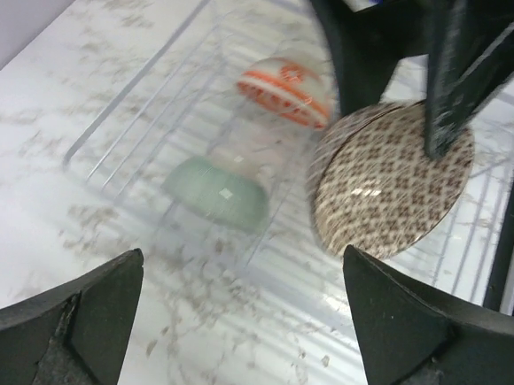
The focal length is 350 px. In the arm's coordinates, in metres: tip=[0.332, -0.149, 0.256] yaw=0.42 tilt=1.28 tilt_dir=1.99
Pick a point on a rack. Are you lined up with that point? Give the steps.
Rack: at (184, 105)
Going straight down, the gripper lands at: (243, 320)
Error right in the image ≈ -0.081 m
Error up in the image ≈ 0.285 m
Image right, in the arm's axes = (cos(yaw), sin(yaw)) = (cos(0.42), sin(0.42)) = (0.913, 0.408)
Image up, in the arm's axes = (-sin(yaw), cos(yaw)) = (-0.408, 0.913)
Move = error right * image right + error up * image up = -0.081 * (0.913, 0.408) + 0.285 * (-0.408, 0.913) = (-0.190, 0.227) m
Goal = tip + move = (0.332, -0.149) + (-0.190, 0.227) = (0.142, 0.078) m
Distance to move = sqrt((-0.190)^2 + 0.227^2) = 0.296 m
Lined up (within 0.02 m)? 0.296 >= 0.02, so no
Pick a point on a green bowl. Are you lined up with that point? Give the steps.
Green bowl: at (224, 196)
Going straight down, the gripper lands at: (243, 320)
Error right in the image ≈ -0.016 m
Error up in the image ≈ 0.089 m
Image right, in the arm's axes = (cos(yaw), sin(yaw)) = (cos(0.42), sin(0.42)) = (0.913, 0.408)
Image up, in the arm's axes = (-sin(yaw), cos(yaw)) = (-0.408, 0.913)
Move = error right * image right + error up * image up = -0.016 * (0.913, 0.408) + 0.089 * (-0.408, 0.913) = (-0.051, 0.075) m
Goal = tip + move = (0.332, -0.149) + (-0.051, 0.075) = (0.281, -0.074) m
Distance to move = sqrt((-0.051)^2 + 0.075^2) = 0.091 m
Lined up (within 0.02 m)? 0.091 >= 0.02, so no
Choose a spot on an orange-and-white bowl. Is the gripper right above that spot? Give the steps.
Orange-and-white bowl: at (287, 86)
Going straight down, the gripper lands at: (243, 320)
Error right in the image ≈ 0.043 m
Error up in the image ≈ 0.207 m
Image right, in the arm's axes = (cos(yaw), sin(yaw)) = (cos(0.42), sin(0.42)) = (0.913, 0.408)
Image up, in the arm's axes = (-sin(yaw), cos(yaw)) = (-0.408, 0.913)
Move = error right * image right + error up * image up = 0.043 * (0.913, 0.408) + 0.207 * (-0.408, 0.913) = (-0.045, 0.207) m
Goal = tip + move = (0.332, -0.149) + (-0.045, 0.207) = (0.287, 0.058) m
Distance to move = sqrt((-0.045)^2 + 0.207^2) = 0.212 m
Lined up (within 0.02 m)? 0.212 >= 0.02, so no
